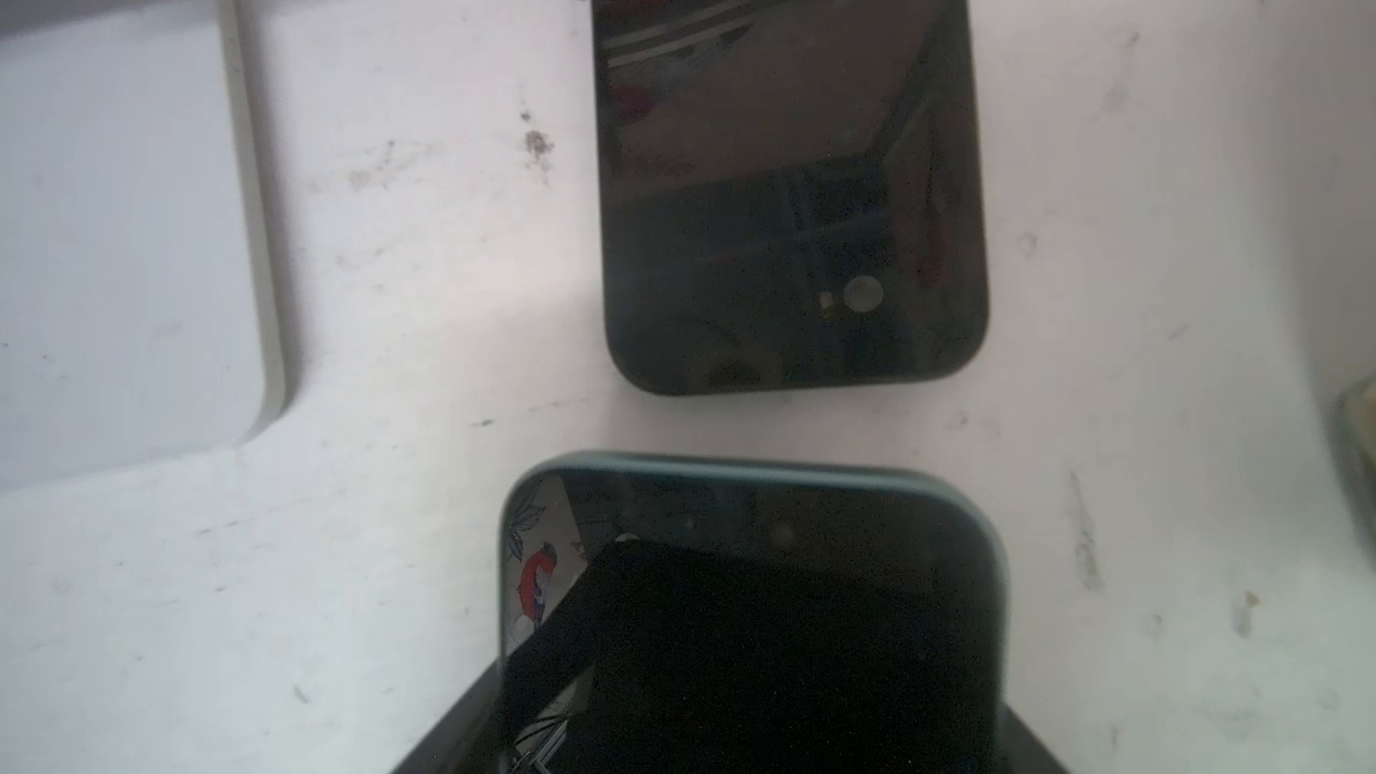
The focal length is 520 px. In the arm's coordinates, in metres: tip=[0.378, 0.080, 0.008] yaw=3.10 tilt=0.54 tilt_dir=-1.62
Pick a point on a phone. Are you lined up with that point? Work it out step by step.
Phone: at (786, 110)
Going straight down, the gripper lands at: (731, 661)
Gap right in the picture ~ 0.010 m
Gap up in the picture ~ 0.097 m
Picture right, in the arm's axes = (cos(yaw), sin(yaw)) = (cos(3.10), sin(3.10)) = (-0.999, 0.042)
Picture up, in the arm's axes = (-sin(yaw), cos(yaw)) = (-0.042, -0.999)
Move = gap right * picture right + gap up * picture up = 0.010 * (-0.999, 0.042) + 0.097 * (-0.042, -0.999) = (-0.014, -0.096) m
New position = tip + move = (0.378, 0.080) + (-0.014, -0.096) = (0.364, -0.016) m
Distance to move = sqrt((-0.014)**2 + (-0.096)**2) = 0.097 m
Lined up (within 0.02 m)? 0.097 >= 0.02, so no
